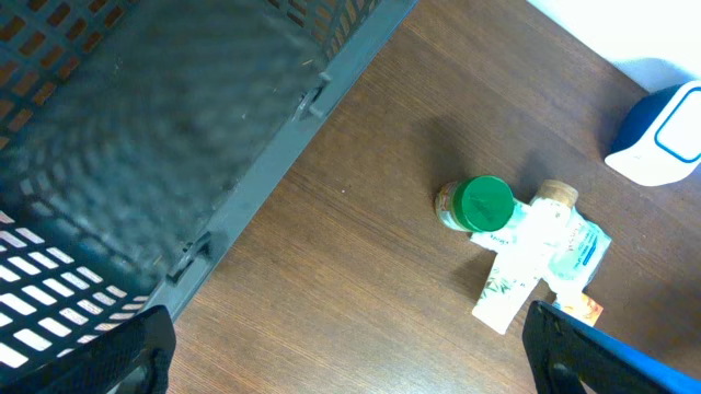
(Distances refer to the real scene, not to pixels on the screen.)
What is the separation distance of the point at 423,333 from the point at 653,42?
1.642 ft

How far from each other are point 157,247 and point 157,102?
0.551ft

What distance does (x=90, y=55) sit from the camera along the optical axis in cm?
39.4

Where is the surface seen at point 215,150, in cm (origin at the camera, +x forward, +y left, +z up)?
(41.6, 16.0, 5.6)

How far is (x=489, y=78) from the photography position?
50.9 cm

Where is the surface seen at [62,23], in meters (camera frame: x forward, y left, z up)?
(0.343, 0.281, 0.170)

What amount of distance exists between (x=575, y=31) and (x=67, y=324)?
711mm

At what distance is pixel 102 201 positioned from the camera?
1.294 feet

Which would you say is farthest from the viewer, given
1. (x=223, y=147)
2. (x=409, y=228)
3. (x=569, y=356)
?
(x=409, y=228)

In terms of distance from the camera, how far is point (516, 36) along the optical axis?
0.520 metres

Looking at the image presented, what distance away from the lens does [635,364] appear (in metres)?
0.063

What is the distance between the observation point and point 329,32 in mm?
390

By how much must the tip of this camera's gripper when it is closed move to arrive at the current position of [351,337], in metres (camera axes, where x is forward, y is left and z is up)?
(0.363, 0.000, -0.147)

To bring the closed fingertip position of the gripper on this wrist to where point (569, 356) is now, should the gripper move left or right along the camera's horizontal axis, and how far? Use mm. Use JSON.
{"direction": "right", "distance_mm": 48}

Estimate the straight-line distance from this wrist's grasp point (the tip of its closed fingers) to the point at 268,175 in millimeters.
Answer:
113

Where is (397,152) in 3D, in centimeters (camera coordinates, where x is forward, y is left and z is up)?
(48.0, -6.1, 6.1)

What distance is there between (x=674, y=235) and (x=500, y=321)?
0.336 m

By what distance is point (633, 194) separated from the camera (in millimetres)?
538

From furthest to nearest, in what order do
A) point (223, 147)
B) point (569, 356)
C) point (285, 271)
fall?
point (285, 271), point (223, 147), point (569, 356)

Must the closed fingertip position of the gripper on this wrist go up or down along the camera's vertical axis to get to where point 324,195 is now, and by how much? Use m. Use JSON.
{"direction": "up", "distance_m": 0.037}

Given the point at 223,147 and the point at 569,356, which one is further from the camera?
the point at 223,147

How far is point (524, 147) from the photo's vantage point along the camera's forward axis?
51.2cm

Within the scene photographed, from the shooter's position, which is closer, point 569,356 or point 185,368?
point 569,356

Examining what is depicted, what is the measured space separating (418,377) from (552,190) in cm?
30.4

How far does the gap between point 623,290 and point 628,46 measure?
0.356 metres

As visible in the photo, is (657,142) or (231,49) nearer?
(231,49)

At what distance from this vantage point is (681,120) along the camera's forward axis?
0.466 m
